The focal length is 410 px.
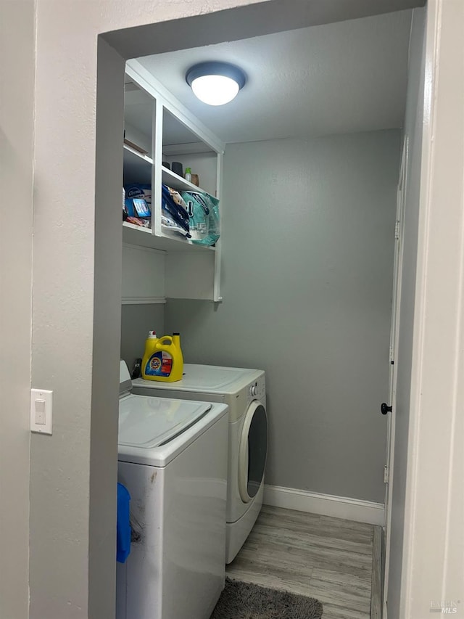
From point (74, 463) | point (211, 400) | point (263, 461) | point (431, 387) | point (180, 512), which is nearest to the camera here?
point (431, 387)

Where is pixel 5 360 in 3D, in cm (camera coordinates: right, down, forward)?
(-54, 12, 98)

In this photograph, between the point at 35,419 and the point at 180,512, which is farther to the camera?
the point at 180,512

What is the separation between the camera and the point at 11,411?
100 cm

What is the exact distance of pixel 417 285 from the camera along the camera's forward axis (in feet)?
2.29

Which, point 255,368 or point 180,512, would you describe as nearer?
point 180,512

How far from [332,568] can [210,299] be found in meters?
1.72

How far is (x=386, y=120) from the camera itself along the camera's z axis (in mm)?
2367

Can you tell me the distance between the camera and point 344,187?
8.54 feet

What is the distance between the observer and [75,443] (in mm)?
1025

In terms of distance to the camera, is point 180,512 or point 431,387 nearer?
point 431,387

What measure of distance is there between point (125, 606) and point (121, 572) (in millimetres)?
118

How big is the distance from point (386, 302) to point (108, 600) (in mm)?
2103

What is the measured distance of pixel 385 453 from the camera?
8.41ft

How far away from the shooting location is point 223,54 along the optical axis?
5.64 ft

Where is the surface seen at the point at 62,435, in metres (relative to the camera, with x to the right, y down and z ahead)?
(-0.43, 0.32, 1.03)

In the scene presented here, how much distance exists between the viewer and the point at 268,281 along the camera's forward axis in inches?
109

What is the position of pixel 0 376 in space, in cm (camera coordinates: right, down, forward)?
(-54, 16, 97)

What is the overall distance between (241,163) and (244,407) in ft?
5.35

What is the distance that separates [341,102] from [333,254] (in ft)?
2.89

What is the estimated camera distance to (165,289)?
2912mm

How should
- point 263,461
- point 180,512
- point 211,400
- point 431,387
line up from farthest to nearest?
point 263,461 > point 211,400 > point 180,512 > point 431,387

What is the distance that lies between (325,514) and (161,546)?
170 centimetres
